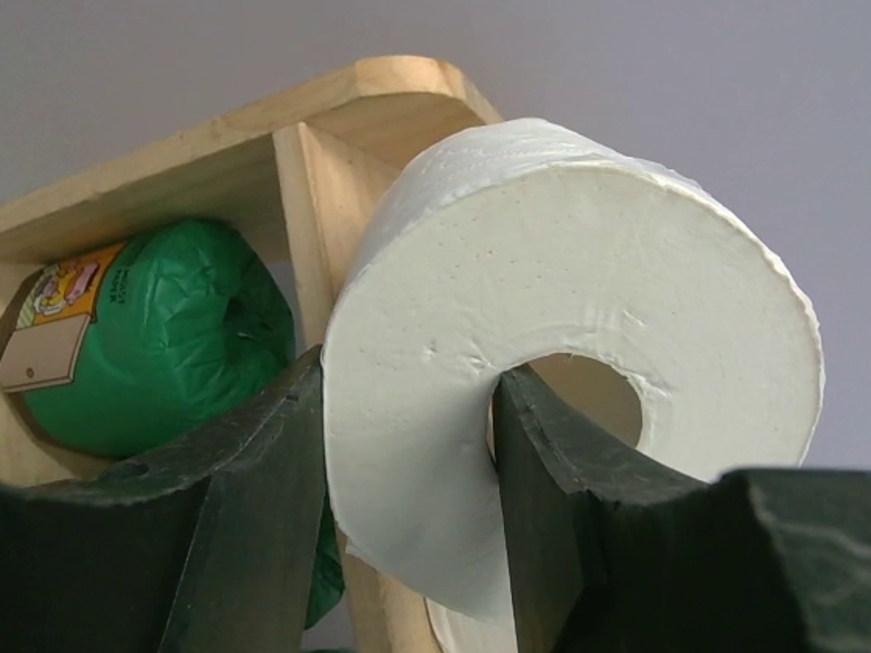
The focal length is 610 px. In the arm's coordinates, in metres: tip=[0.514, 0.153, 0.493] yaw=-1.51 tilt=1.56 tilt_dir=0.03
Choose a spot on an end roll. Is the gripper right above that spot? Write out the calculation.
End roll: at (579, 303)
Spot straight below the gripper: (412, 360)
Gap right in the image ≈ -0.010 m, after correcting for the viewing angle (in raw pixels, the point is right of the landing spot)
Gap up in the image ≈ -0.002 m
Image right, in the arm's axes = (cos(yaw), sin(yaw)) = (cos(-1.51), sin(-1.51)) = (0.061, -0.998)
Image up, in the arm's axes = (-sin(yaw), cos(yaw)) = (0.998, 0.061)
Move = gap right * image right + gap up * image up = -0.010 * (0.061, -0.998) + (-0.002) * (0.998, 0.061) = (-0.003, 0.010) m
New position = tip + move = (0.514, 0.153) + (-0.003, 0.010) = (0.511, 0.163) m
Length of the move = sqrt((-0.003)^2 + 0.010^2) = 0.010 m
Lined up (within 0.02 m)? 0.010 < 0.02, so yes
